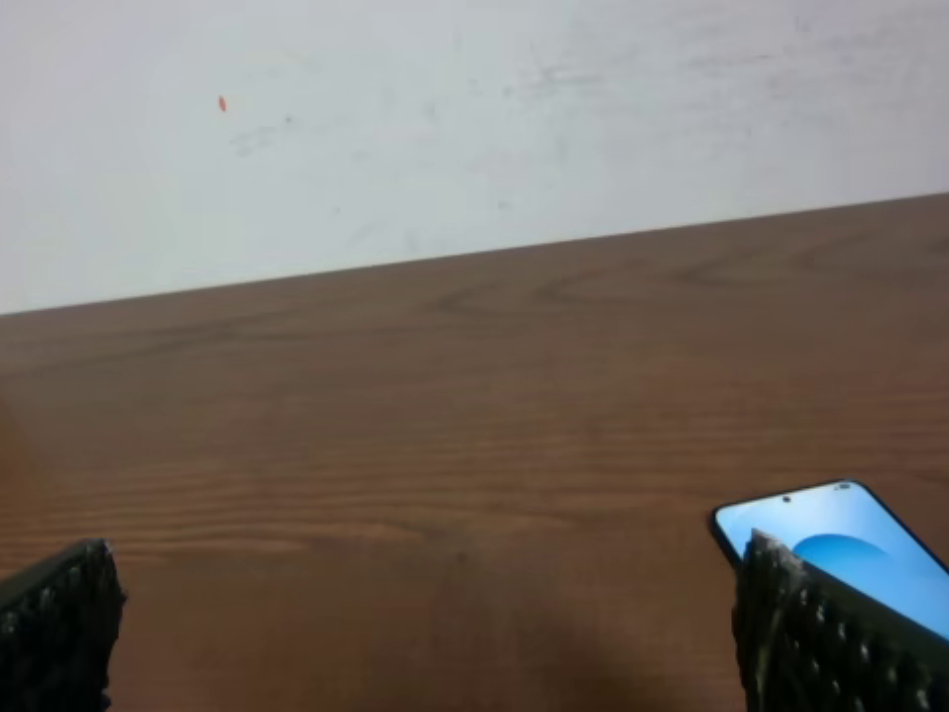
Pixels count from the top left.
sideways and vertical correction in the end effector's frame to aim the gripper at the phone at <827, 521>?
Right by 17.1 centimetres, down by 11.6 centimetres
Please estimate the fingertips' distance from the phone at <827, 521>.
Approximately 25.5 centimetres
